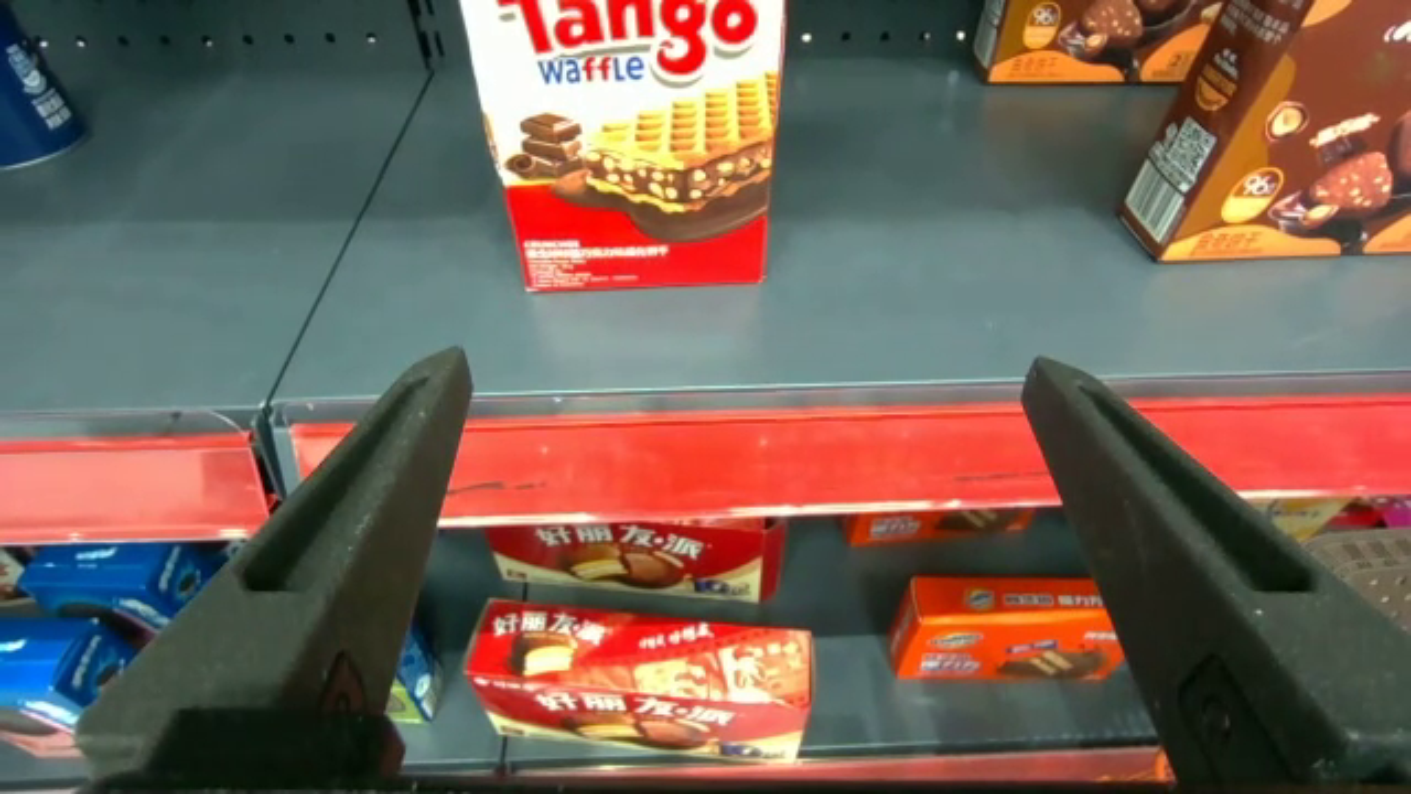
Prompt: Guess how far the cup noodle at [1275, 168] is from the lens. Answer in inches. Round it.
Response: 11 inches from the camera.

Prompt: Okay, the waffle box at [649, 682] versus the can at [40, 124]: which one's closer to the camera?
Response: That's the can.

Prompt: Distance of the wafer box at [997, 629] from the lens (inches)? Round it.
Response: The depth is 21 inches.

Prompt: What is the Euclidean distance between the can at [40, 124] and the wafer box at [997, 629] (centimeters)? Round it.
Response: I'd say 63 centimeters.

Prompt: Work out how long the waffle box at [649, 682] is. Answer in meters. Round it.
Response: My estimate is 0.23 meters.

